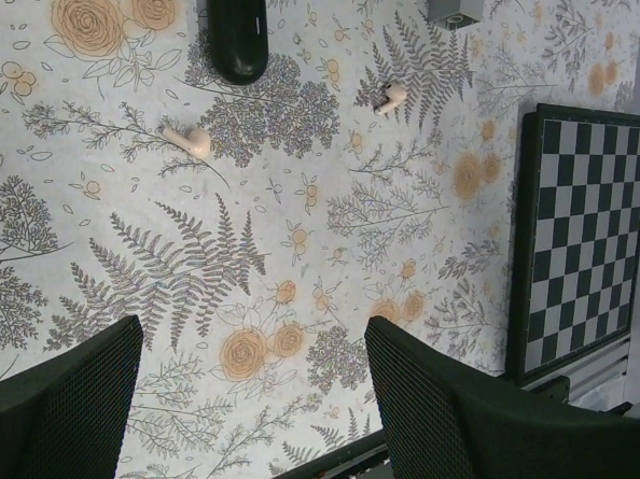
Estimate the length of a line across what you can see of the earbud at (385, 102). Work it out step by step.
Physical size ≈ 3.0 cm
Edges: (376, 112), (402, 86)
Size in pixels = sqrt((402 - 376)^2 + (112 - 86)^2) = 37 px
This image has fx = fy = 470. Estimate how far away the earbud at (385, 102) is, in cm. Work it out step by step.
Depth = focal length * physical size / size in pixels = 470 * 3.0 / 37 = 38.1 cm
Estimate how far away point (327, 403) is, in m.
0.399
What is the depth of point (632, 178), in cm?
62.7
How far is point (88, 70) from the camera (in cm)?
26.2
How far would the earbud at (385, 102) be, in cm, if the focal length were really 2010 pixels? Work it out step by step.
Depth = focal length * physical size / size in pixels = 2010 * 3.0 / 37 = 163.0 cm
